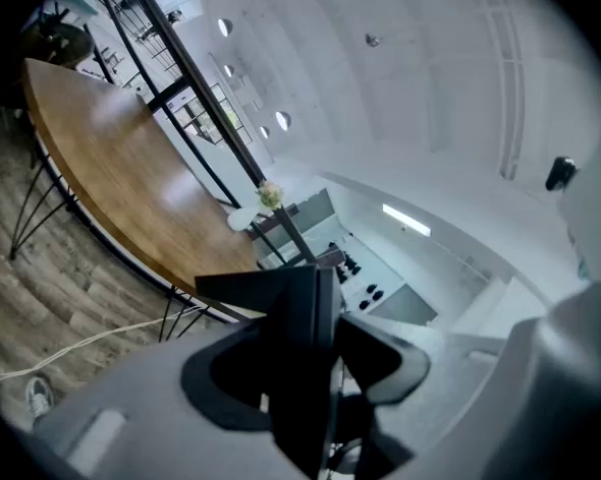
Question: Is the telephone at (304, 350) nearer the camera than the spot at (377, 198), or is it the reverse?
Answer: telephone at (304, 350)

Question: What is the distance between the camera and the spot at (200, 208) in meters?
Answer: 0.7

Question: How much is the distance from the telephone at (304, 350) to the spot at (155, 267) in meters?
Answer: 0.4

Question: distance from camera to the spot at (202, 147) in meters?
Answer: 1.8

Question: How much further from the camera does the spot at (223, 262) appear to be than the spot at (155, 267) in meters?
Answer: 0.3

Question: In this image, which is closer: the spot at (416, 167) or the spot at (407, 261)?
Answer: spot at (416, 167)

